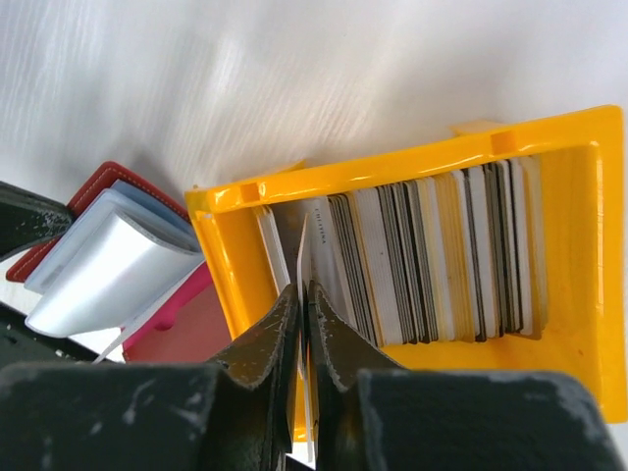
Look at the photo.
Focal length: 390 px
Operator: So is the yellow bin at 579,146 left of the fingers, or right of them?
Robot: Right, judging by the image.
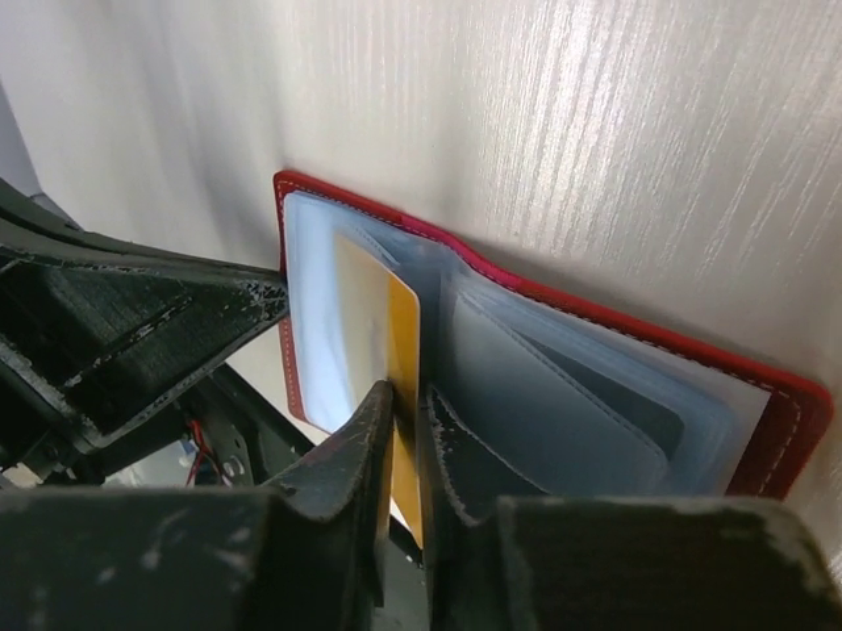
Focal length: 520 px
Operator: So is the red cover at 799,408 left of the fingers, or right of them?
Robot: Right, judging by the image.
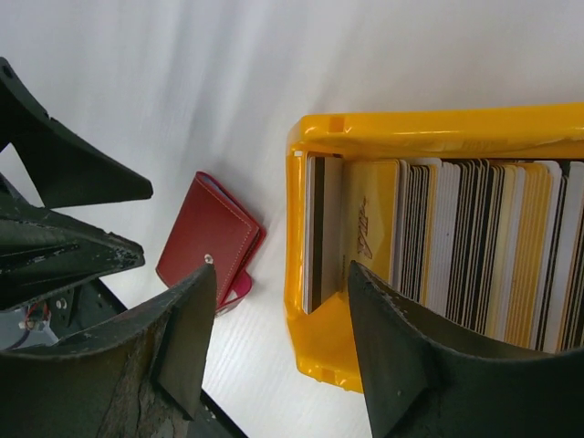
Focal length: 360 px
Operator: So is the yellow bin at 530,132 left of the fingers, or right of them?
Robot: Right, judging by the image.
